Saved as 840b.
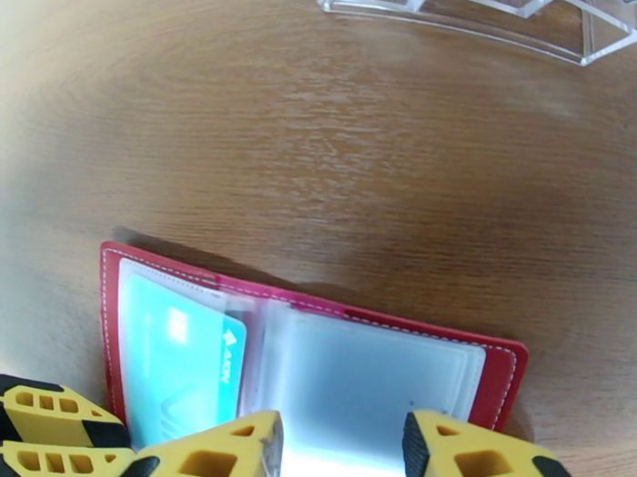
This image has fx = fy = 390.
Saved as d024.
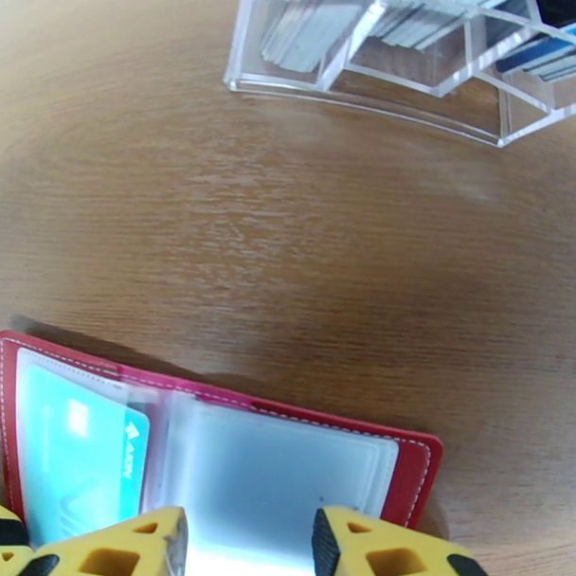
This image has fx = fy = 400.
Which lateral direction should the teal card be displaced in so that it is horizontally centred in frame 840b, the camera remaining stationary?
Right
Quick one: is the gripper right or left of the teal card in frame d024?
Right
